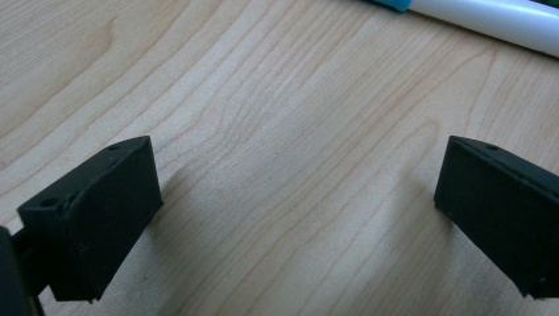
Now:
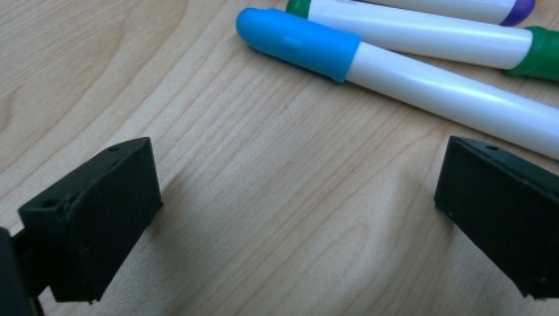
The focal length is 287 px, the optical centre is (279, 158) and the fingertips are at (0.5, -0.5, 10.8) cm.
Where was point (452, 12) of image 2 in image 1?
out of view
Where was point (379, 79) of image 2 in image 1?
[441, 4]
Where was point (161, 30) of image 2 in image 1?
out of view
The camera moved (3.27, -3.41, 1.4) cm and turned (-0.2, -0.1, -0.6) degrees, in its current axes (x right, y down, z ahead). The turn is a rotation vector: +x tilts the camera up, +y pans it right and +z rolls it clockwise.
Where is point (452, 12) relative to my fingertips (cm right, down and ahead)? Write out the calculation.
Same point in image 1: out of view, so can't triangulate
Depth by eye ≈ 11.8 cm
Right of the camera = (x − centre x) × depth / focal length = (452 − 279) × 11.8 / 287 = 7.1 cm
Down from the camera = (y − centre y) × depth / focal length = (12 − 158) × 11.8 / 287 = -6.0 cm
From the fingertips = (right, down, depth) − fingertips = (7.1, -6.0, 11.8) − (0.5, -0.5, 10.8) = (6.6, -5.5, 1.0) cm
Would the fingertips close on that exact spot? no
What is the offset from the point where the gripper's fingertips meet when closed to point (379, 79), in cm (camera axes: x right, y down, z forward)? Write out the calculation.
Same point in image 1: (441, 4)
Lens distortion: small
Corrected for the turn = (441, 4) rotated by (0.2, 0.1, 0.6) degrees = (444, 4)
Parallax in y = 4 − 79 = -75 px
Pixels from centre = 4 − 158 = -154 px
Depth = (focal length × move down − pixels from centre × move ahead) / parallax = (287 × (-3.41) − (-154) × 1.4) / (-75) = (-978.67 − (-215.6)) / (-75) = -763.07 / (-75) = 10.2 cm
Right of the camera = (x − centre x) × depth / focal length = (379 − 279) × 10.2 / 287 = 3.6 cm
Down from the camera = (y − centre y) × depth / focal length = (79 − 158) × 10.2 / 287 = -2.8 cm
From the fingertips = (right, down, depth) − fingertips = (3.6, -2.8, 10.2) − (0.5, -0.5, 10.8) = (3.1, -2.3, -0.6) cm
Would the fingertips close on that exact spot? no
